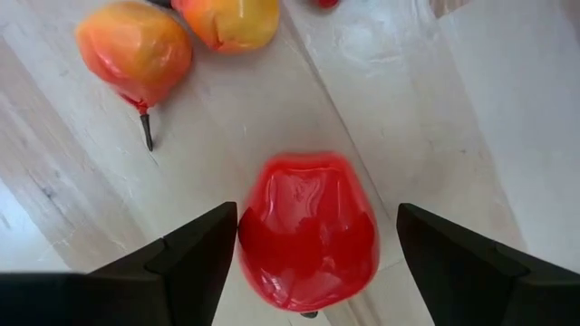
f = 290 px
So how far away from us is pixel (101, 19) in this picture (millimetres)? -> 80
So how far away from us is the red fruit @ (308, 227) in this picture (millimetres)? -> 94
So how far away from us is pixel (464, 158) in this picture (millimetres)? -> 112
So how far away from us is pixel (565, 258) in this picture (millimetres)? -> 119
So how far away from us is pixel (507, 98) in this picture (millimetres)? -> 106
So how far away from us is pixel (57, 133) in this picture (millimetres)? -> 116
